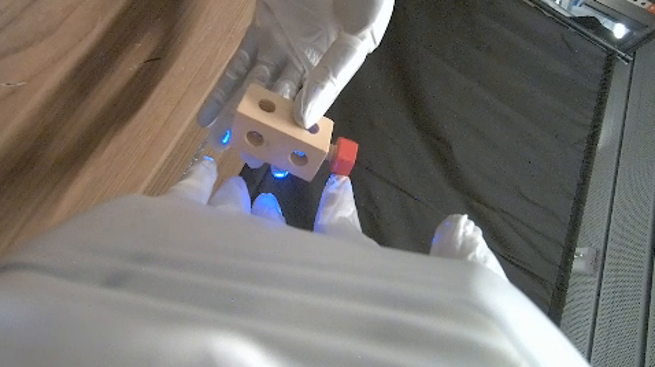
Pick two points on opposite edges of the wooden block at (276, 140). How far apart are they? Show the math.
Physical size ≈ 3.9 cm
Edge pixels: (267, 161), (292, 110)
Size in the image = √((292 − 267)² + (161 − 110)²) = 57 px
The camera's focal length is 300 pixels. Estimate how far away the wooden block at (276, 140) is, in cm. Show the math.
Distance from the camera = focal length × physical size ÷ size in the image = 300 × 3.9 ÷ 57 = 20.5 cm
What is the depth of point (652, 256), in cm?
126.8
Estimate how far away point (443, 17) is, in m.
0.915
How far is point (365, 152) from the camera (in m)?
0.778
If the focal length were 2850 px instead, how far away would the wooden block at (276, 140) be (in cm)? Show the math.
Distance from the camera = focal length × physical size ÷ size in the image = 2850 × 3.9 ÷ 57 = 195.0 cm
